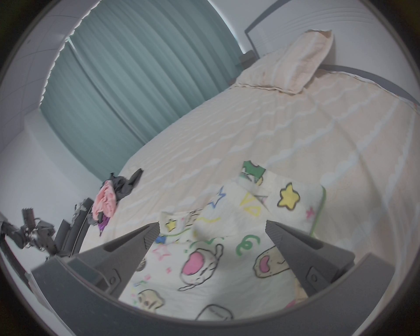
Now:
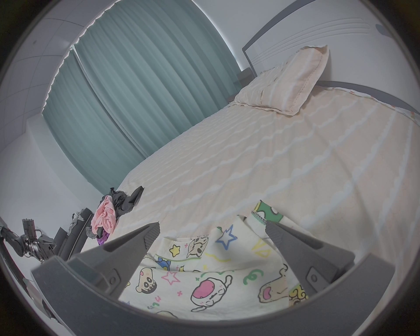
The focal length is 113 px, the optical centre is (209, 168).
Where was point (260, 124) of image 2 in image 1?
[262, 102]
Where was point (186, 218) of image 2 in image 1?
[184, 192]
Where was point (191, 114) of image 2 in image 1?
[191, 98]
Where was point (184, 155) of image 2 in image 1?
[184, 136]
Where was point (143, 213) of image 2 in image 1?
[142, 192]
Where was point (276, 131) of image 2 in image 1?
[278, 107]
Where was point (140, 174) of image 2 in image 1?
[140, 158]
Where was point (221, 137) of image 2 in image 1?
[221, 116]
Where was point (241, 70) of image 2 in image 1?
[244, 53]
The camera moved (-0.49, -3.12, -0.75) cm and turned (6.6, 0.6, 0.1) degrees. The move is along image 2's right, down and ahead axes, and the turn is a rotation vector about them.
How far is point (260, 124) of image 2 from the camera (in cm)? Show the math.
In image 1: (262, 102)
Lens distortion: too large to triangulate
Depth: about 36.7 cm
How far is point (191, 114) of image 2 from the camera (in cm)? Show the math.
In image 1: (191, 98)
Lens distortion: too large to triangulate
Depth: about 135.5 cm
